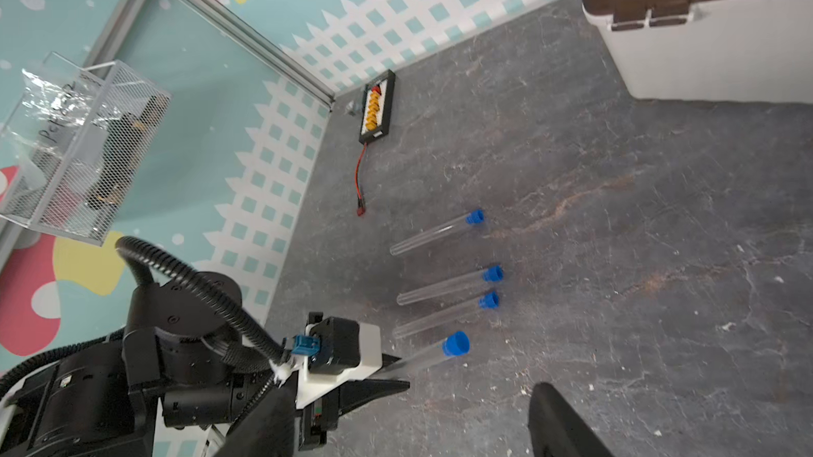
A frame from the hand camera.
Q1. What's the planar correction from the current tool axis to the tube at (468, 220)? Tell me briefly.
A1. It's 0.078 m to the right and 0.121 m down.

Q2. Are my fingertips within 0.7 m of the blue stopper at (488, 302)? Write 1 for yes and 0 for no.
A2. 1

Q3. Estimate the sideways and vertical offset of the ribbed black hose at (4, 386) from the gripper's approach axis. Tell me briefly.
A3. It's 0.301 m to the left and 0.131 m down.

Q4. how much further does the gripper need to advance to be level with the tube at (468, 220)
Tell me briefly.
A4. 0.351 m or so.

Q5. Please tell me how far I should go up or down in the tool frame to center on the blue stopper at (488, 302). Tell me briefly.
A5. The gripper should go 0.172 m down.

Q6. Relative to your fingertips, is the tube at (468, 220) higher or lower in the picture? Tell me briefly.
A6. The tube at (468, 220) is higher in the picture.

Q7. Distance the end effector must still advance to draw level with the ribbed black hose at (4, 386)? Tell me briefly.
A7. Roughly 0.113 m ahead of the tips.

